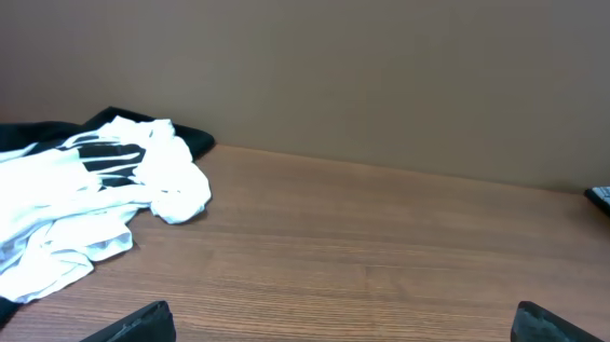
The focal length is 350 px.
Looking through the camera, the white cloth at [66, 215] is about 33.8 cm away.
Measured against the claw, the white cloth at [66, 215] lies left.
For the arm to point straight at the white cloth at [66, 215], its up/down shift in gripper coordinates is 9.5 cm down.
